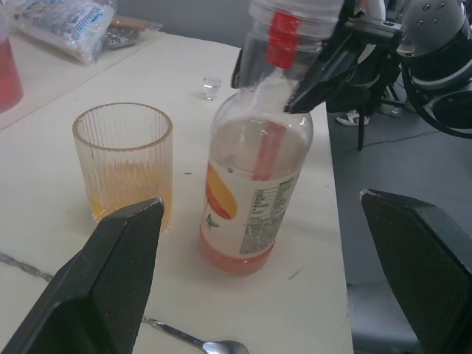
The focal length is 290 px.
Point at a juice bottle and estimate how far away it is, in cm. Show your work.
Location: (259, 145)
Opposite edges: (216, 114), (310, 145)
Size in the image = √((310 − 216)² + (145 − 114)²) = 99 px
True size ≈ 6.0 cm
Distance from the camera = focal length × true size / size in the image = 290 × 6.0 / 99 = 17.6 cm
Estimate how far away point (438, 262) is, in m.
0.064
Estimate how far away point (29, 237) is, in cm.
23.2
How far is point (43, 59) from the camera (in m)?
0.498
